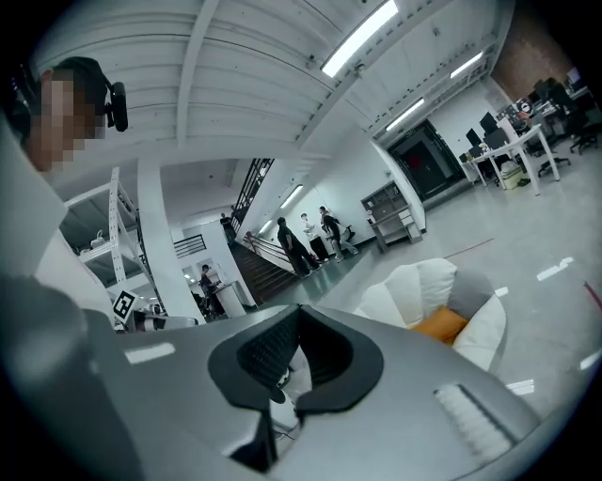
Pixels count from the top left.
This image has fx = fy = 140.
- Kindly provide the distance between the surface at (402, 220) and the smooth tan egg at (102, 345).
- smooth tan egg not visible
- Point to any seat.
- (414, 286)
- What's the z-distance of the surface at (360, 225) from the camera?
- 11 ft
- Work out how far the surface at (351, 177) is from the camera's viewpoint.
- 10 ft
